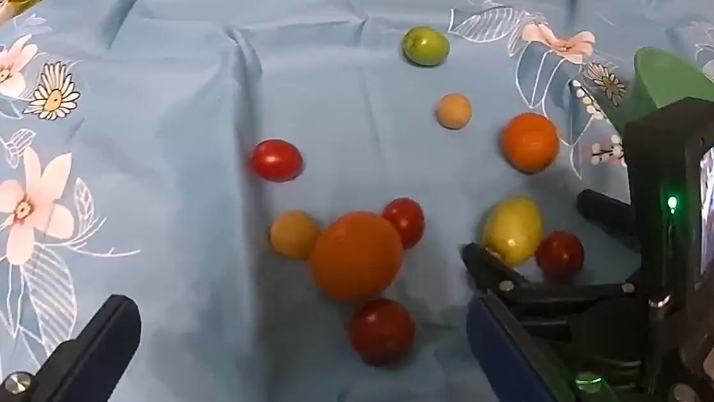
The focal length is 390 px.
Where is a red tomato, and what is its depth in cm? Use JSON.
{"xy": [404, 212], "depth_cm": 20.6}
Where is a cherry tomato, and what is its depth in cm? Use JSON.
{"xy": [383, 330], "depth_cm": 16.4}
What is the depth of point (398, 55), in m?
0.317
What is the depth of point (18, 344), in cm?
16.5
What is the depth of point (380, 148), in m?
0.260
